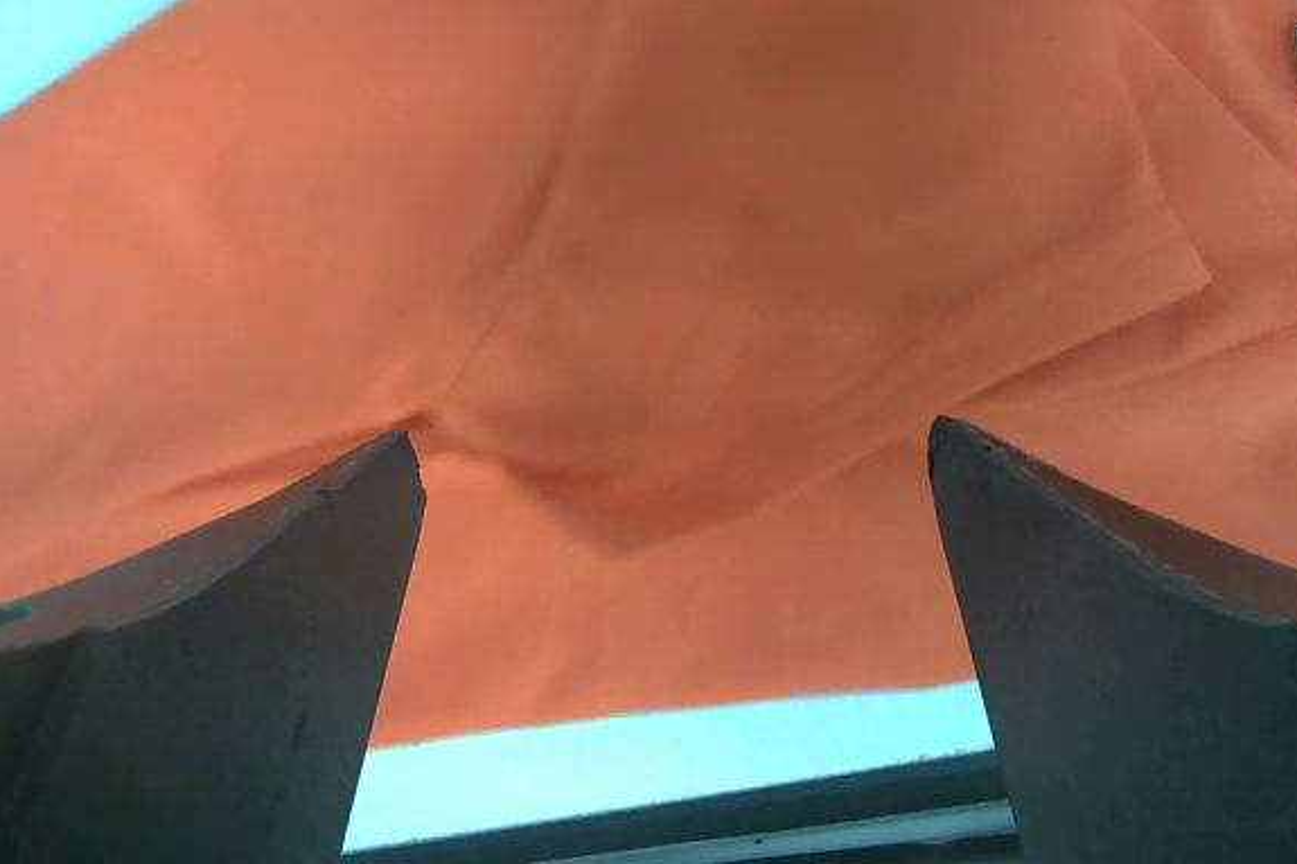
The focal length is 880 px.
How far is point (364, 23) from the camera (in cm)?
22.0
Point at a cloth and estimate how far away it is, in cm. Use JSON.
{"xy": [684, 140], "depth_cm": 20.2}
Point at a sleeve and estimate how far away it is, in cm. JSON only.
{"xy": [242, 237], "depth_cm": 25.1}
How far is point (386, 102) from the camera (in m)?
0.225
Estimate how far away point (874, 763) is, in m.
0.258
